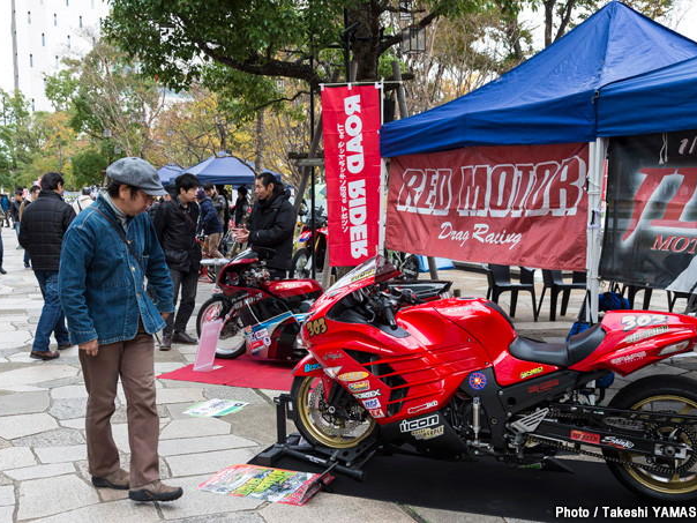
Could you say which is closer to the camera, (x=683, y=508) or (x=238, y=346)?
(x=683, y=508)

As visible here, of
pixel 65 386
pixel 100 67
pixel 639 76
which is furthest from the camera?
pixel 100 67

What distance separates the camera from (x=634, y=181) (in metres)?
4.59

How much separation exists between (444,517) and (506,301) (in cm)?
786

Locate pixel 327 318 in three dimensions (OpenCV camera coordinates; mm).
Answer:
(-132, 348, 3895)

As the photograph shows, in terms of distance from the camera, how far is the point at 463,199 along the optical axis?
238 inches

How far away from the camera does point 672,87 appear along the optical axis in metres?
4.12

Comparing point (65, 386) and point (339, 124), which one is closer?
point (65, 386)

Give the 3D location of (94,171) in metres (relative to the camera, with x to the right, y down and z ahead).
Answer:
(-18.12, -6.41, 44.87)

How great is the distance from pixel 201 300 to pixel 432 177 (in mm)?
5792

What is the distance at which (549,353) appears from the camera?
3499 millimetres

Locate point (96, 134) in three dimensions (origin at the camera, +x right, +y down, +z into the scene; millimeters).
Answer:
(-15314, -7708, 38271)

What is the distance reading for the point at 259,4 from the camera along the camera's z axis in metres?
8.72

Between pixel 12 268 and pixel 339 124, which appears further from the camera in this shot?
pixel 12 268

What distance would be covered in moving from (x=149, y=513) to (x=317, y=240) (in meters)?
10.2

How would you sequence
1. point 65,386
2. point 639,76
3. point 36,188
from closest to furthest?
point 639,76, point 65,386, point 36,188

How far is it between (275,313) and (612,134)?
3.64 m

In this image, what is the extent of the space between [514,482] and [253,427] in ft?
6.61

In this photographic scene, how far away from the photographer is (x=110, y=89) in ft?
105

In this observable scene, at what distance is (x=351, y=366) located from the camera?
3.82 metres

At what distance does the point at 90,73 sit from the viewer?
103 ft

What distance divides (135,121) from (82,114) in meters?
4.56

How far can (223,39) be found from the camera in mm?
8864
